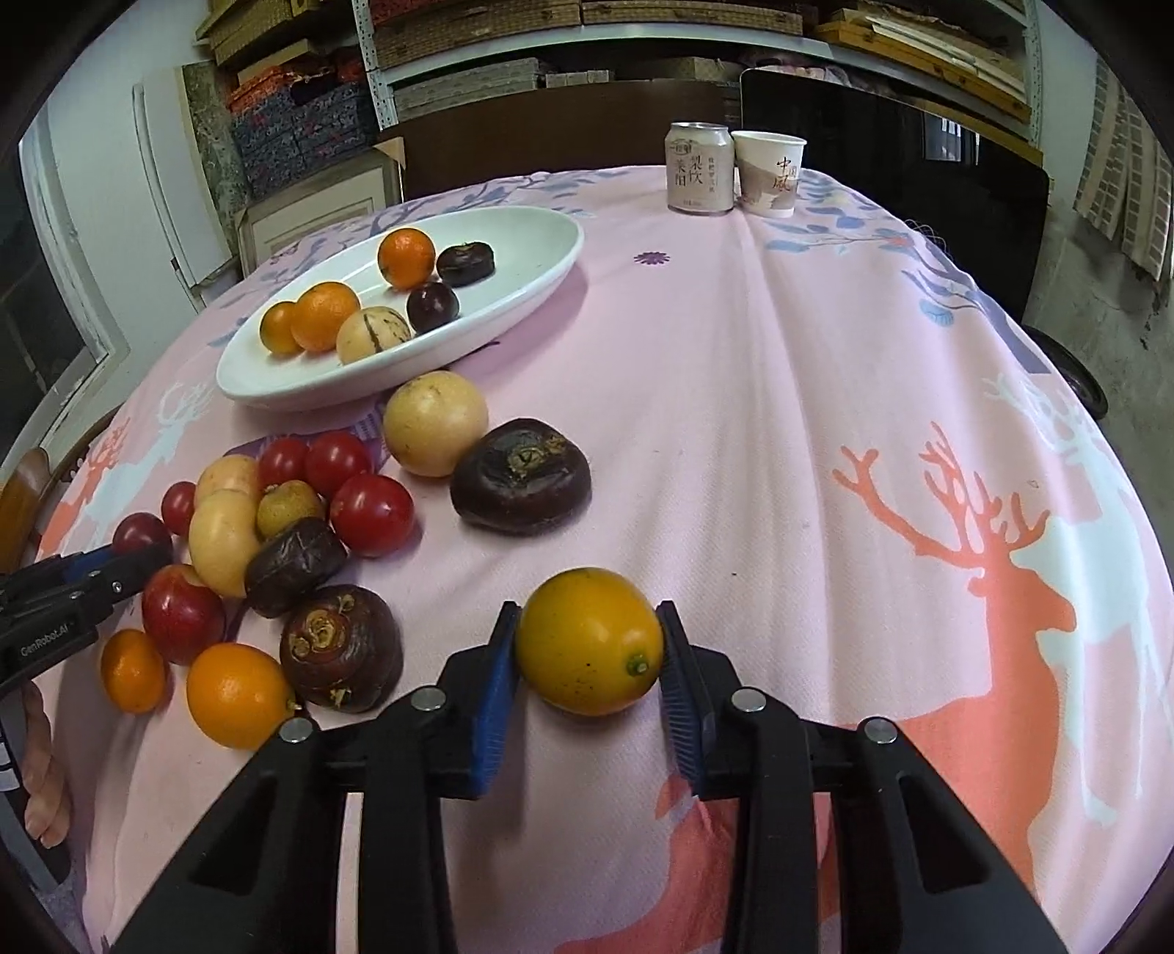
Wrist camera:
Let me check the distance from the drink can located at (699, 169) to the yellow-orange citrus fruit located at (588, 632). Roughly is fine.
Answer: 16 inches
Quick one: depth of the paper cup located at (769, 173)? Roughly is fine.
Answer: 12 inches
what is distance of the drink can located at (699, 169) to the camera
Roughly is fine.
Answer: 12 inches
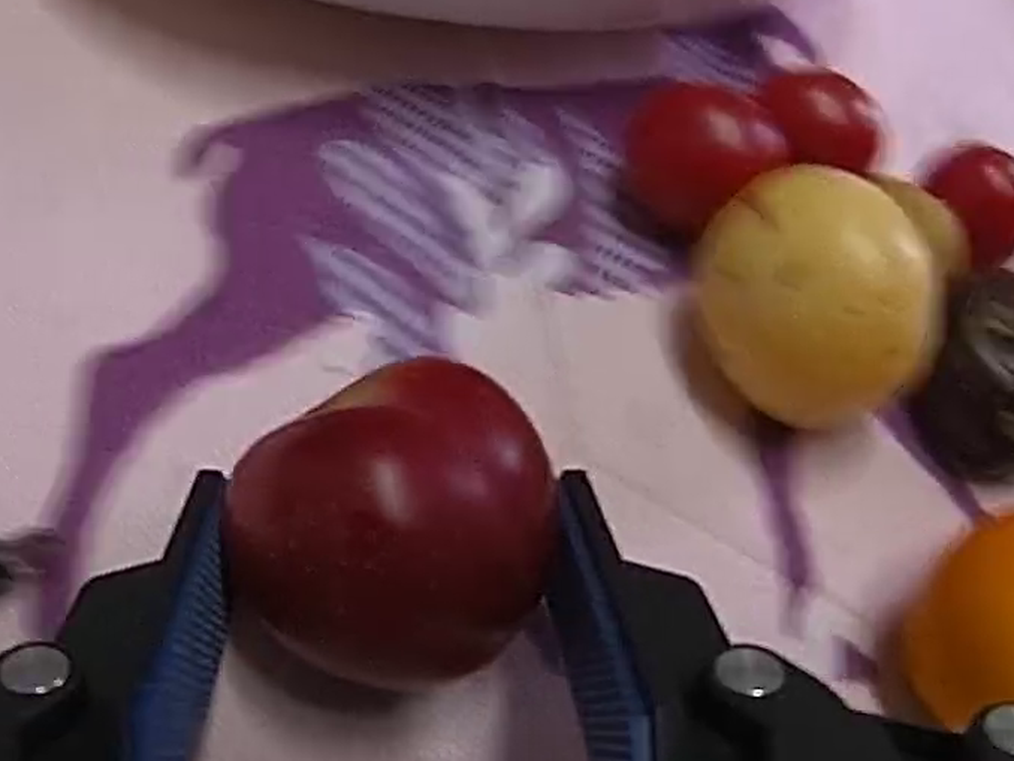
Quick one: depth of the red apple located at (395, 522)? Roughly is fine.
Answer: 4 inches
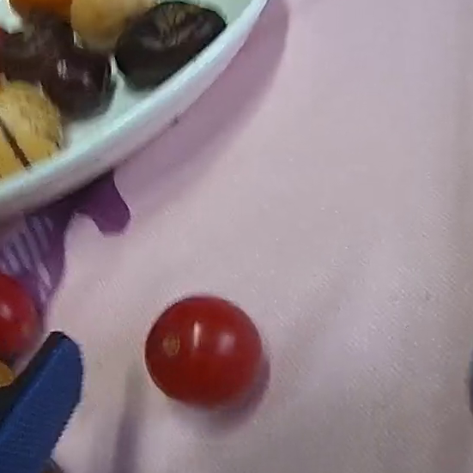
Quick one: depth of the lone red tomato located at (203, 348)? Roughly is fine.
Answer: 5 inches
